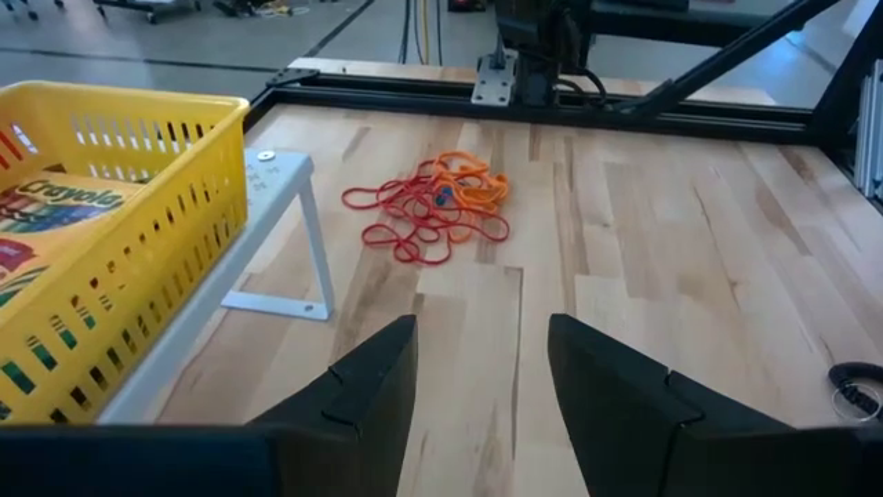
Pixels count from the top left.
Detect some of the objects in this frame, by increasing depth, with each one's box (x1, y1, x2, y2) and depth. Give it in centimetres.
1. yellow plastic basket: [0, 81, 248, 424], 12.3 cm
2. crayon box: [0, 171, 142, 306], 16.2 cm
3. black coiled cable: [828, 362, 883, 422], 30.8 cm
4. red cord: [341, 152, 510, 265], 45.4 cm

